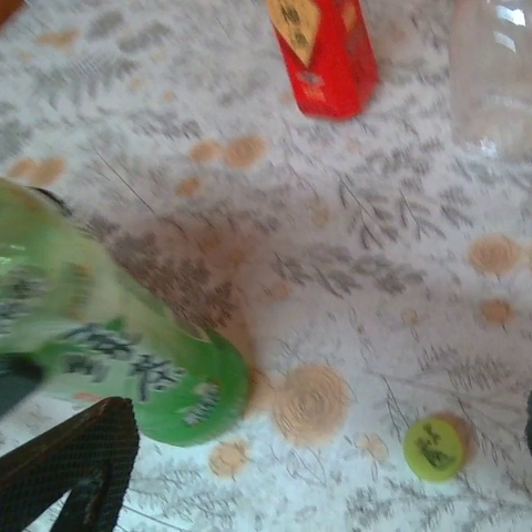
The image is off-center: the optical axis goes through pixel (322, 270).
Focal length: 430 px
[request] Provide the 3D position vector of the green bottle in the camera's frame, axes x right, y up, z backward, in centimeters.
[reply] (-8.2, -0.8, -12.8)
